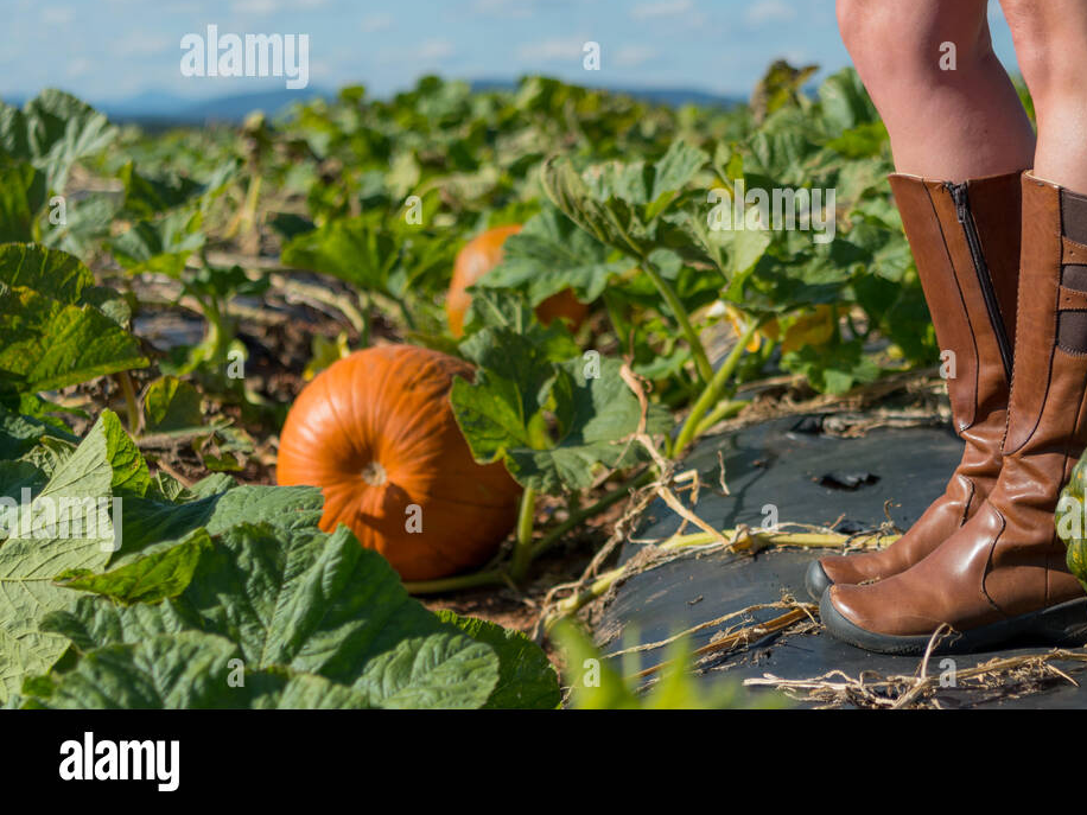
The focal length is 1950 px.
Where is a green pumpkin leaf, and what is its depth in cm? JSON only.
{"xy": [293, 617], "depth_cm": 130.7}
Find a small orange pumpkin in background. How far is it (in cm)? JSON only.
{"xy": [399, 460], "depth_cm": 233.0}
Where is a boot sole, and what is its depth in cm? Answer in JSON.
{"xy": [973, 640], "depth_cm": 170.2}
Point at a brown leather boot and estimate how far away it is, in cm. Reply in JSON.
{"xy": [1042, 438], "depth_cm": 170.0}
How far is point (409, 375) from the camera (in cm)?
237.6
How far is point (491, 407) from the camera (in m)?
2.13
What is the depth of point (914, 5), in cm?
170.0
